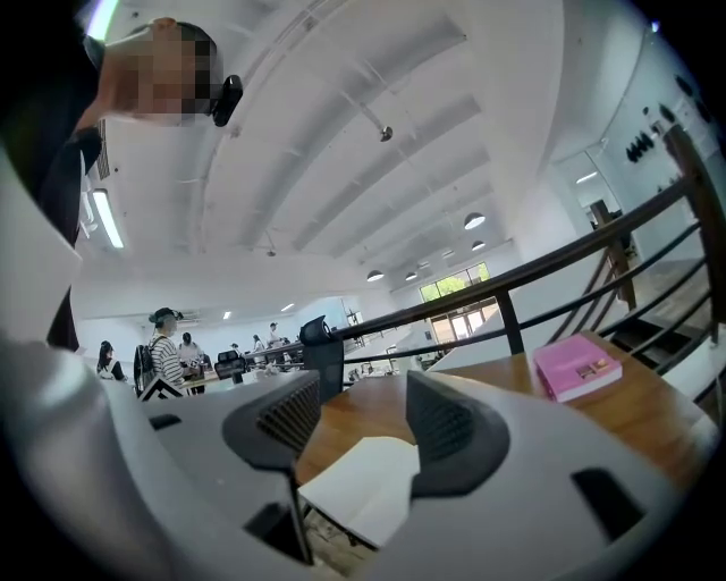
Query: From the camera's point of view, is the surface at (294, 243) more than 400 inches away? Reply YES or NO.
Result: NO
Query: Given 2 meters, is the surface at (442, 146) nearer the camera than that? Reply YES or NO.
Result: NO
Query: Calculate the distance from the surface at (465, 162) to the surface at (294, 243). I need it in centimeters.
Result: 496.5 centimeters
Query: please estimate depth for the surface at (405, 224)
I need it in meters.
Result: 4.979 meters
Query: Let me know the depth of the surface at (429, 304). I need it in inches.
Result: 31.4 inches
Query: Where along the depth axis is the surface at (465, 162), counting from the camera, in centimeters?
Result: 313.2 centimeters
